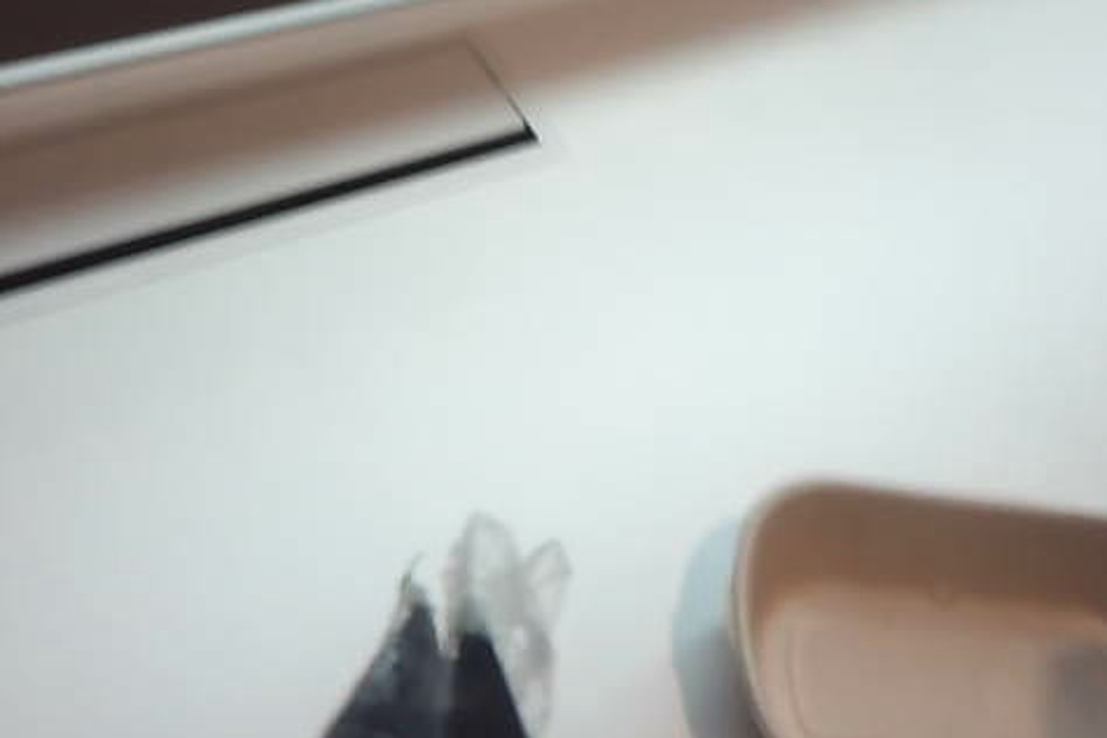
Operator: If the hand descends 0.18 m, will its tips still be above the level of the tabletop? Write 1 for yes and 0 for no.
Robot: 1
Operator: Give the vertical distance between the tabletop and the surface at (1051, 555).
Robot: Around 0.031 m
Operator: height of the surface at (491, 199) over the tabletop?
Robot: Around 0.000 m
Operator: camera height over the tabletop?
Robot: Around 0.395 m
